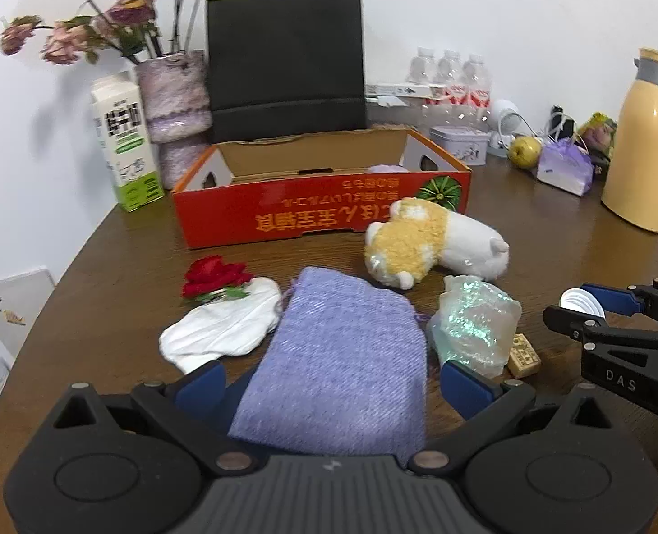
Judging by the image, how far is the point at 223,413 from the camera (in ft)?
0.550

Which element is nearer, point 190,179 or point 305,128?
point 190,179

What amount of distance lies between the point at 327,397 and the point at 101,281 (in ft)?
1.027

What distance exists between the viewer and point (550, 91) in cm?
63.8

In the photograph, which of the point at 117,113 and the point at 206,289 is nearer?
the point at 206,289

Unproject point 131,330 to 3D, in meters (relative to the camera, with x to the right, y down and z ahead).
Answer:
(-0.177, 0.055, 0.259)

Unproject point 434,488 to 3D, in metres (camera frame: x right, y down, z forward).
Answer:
(0.019, 0.039, 0.048)

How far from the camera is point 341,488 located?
50mm

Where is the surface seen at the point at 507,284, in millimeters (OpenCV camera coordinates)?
(168, 15, 286)

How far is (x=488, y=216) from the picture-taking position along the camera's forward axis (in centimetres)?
40.3

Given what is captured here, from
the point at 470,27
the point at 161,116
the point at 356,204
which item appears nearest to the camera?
the point at 356,204

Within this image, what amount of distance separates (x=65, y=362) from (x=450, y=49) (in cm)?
81.8

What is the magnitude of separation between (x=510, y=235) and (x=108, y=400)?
16.17 inches

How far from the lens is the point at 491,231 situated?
0.276 m

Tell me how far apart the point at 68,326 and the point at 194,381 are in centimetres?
26.9

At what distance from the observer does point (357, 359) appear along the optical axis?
18.3cm

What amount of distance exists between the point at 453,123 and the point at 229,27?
0.468m

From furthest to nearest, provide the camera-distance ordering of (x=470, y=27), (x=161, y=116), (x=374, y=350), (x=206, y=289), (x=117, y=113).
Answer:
1. (x=470, y=27)
2. (x=161, y=116)
3. (x=117, y=113)
4. (x=206, y=289)
5. (x=374, y=350)

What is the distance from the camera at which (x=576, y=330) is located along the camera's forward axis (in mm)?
169

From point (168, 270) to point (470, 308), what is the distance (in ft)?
0.975

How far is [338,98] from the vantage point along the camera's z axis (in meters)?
0.505

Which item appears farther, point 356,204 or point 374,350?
point 356,204

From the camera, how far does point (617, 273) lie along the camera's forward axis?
29.0 cm
